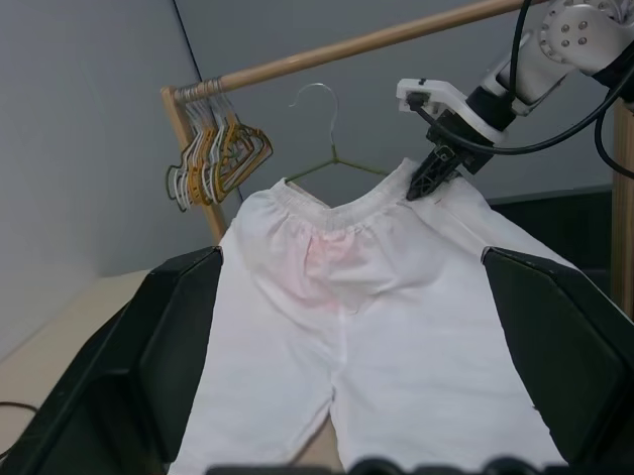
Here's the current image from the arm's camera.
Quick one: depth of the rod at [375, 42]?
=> 0.596 m.
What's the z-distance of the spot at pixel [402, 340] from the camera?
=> 0.394 m.
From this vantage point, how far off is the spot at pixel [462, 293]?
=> 0.404 m.
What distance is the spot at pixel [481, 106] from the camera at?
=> 0.369 m.
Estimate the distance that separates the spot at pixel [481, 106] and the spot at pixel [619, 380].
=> 0.357 m.
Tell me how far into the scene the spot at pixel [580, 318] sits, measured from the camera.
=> 0.068 m.
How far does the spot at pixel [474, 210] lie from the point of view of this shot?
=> 0.402 m.
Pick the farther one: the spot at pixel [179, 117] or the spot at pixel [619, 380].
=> The spot at pixel [179, 117].
